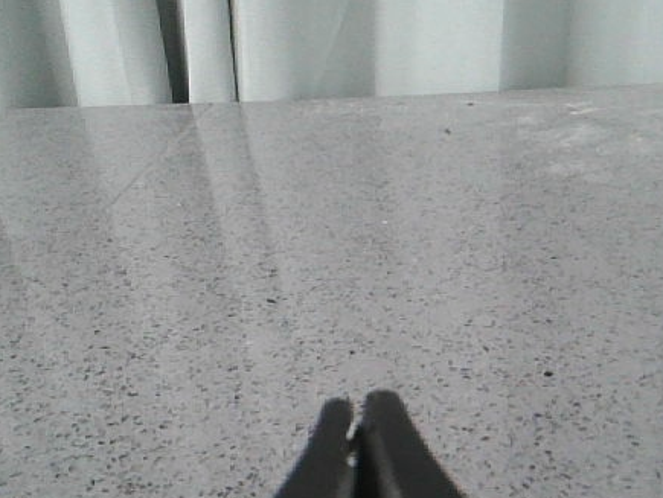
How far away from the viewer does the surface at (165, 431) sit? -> 261 mm
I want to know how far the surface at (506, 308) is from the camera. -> 317 mm
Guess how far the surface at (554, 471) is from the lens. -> 228 mm
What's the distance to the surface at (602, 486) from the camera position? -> 221 mm
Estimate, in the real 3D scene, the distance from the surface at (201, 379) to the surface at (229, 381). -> 11 mm
